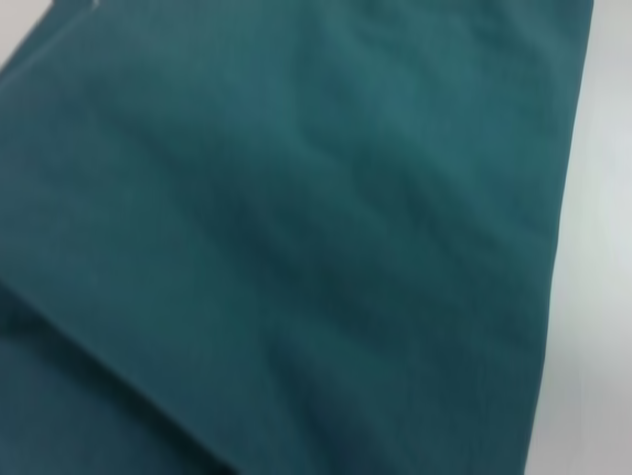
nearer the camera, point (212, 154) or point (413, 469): Point (413, 469)
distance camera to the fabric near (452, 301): 9.4 inches
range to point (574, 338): 9.9 inches
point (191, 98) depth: 10.2 inches
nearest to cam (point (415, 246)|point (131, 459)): Point (131, 459)
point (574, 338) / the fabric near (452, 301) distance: 2.0 inches
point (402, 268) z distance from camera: 9.6 inches
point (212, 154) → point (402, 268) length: 3.2 inches
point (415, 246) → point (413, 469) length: 3.1 inches
